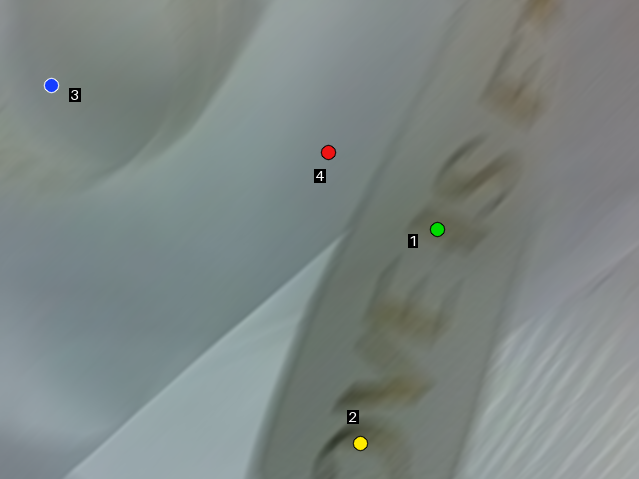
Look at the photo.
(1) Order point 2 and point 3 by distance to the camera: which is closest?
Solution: point 2
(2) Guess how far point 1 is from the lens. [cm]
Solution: 9.1 centimetres
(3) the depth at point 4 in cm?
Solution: 14.4 centimetres
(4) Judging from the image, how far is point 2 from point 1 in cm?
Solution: 3.0 centimetres
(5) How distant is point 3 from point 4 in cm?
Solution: 6.8 centimetres
